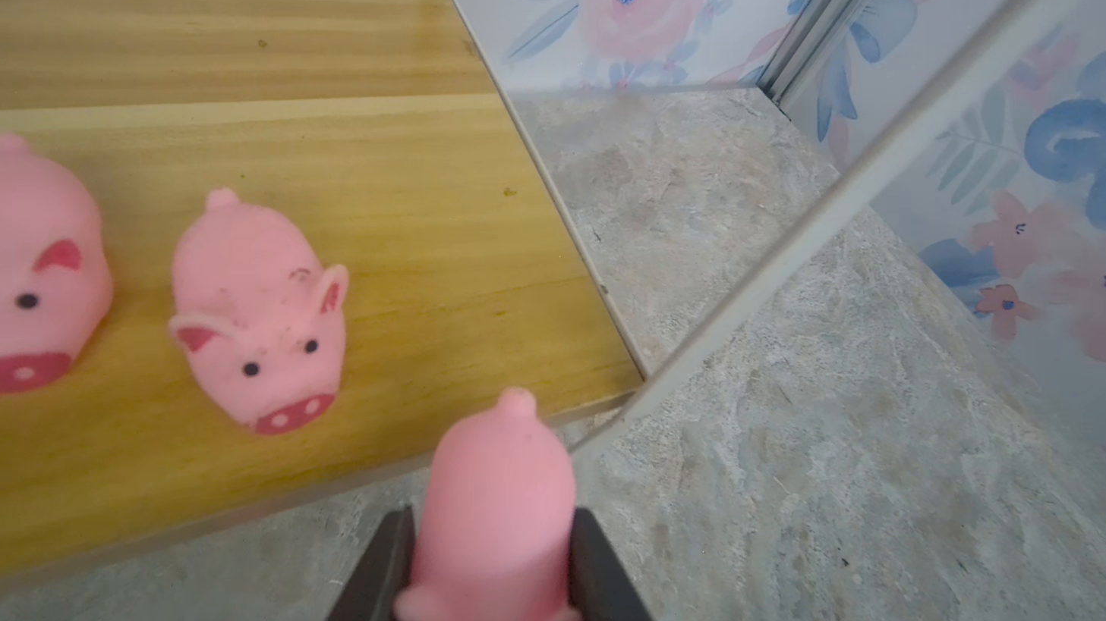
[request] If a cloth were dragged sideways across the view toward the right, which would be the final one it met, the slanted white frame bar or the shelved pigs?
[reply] the slanted white frame bar
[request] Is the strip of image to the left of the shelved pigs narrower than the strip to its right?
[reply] yes
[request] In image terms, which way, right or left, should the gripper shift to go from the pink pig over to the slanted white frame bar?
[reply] right
